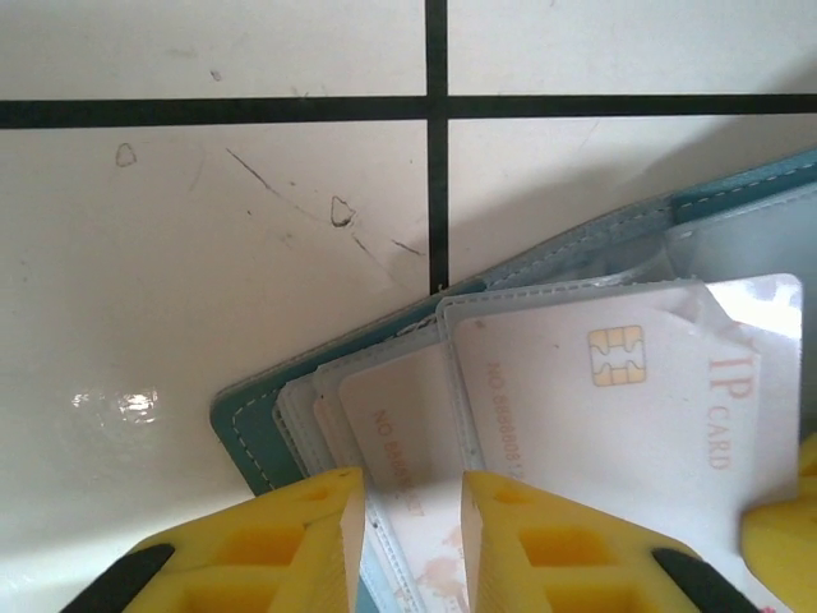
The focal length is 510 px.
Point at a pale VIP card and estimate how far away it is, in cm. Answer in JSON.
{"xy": [614, 402], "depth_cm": 9.1}
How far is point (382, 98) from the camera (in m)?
0.086
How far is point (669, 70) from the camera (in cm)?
9.8
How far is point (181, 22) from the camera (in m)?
0.076
